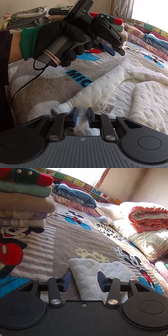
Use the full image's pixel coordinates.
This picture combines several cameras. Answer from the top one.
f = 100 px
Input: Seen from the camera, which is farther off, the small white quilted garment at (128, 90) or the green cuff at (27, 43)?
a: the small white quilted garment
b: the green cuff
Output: a
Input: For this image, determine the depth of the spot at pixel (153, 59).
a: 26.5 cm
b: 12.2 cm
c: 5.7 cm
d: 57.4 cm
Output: d
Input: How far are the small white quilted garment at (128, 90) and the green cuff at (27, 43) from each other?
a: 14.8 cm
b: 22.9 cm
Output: b
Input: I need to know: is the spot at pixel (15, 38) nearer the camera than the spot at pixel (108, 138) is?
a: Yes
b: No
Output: b
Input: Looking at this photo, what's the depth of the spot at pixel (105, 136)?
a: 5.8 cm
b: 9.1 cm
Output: a
